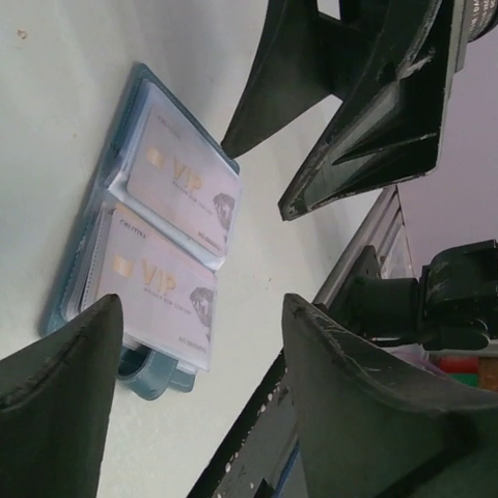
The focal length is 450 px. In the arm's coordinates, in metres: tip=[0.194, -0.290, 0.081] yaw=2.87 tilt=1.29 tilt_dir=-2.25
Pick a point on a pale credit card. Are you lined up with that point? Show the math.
Pale credit card: at (183, 181)
Going straight down, the gripper lands at: (59, 312)
Error right in the picture: about 0.064 m
Error up in the picture: about 0.076 m
Picture right, in the arm's axes = (cos(yaw), sin(yaw)) = (cos(2.87), sin(2.87)) = (-0.963, 0.268)
Picture up, in the arm's axes = (-sin(yaw), cos(yaw)) = (-0.268, -0.963)
Move = error right * picture right + error up * picture up = 0.064 * (-0.963, 0.268) + 0.076 * (-0.268, -0.963) = (-0.082, -0.056) m
Goal = tip + move = (0.194, -0.290) + (-0.082, -0.056) = (0.112, -0.346) m
Distance to move = sqrt((-0.082)^2 + (-0.056)^2) = 0.099 m
Lined up (within 0.02 m)? 0.099 >= 0.02, so no
